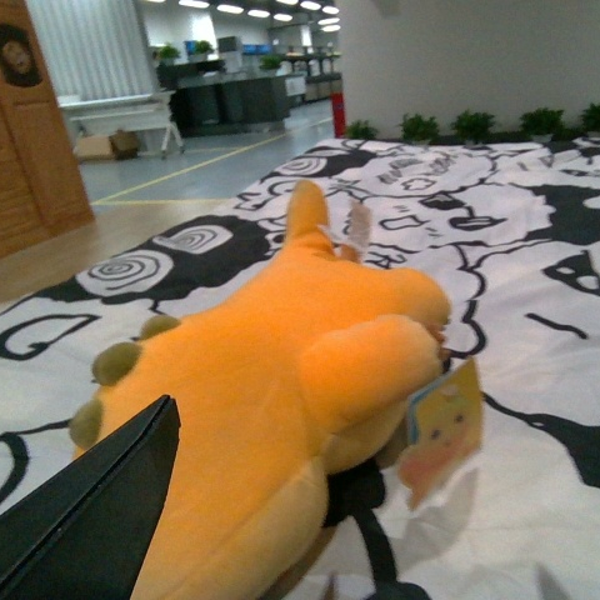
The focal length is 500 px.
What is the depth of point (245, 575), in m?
0.198
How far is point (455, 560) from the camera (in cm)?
23.3
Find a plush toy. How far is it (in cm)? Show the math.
Location: (290, 378)
Edges: (146, 326), (327, 474)
Size in pixels = √((327 − 146)² + (474 − 326)²) = 234 px
Physical size ≈ 11.4 cm
Distance = focal length × physical size / size in pixels = 500 × 11.4 / 234 = 24.4 cm
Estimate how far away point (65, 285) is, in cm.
59.7
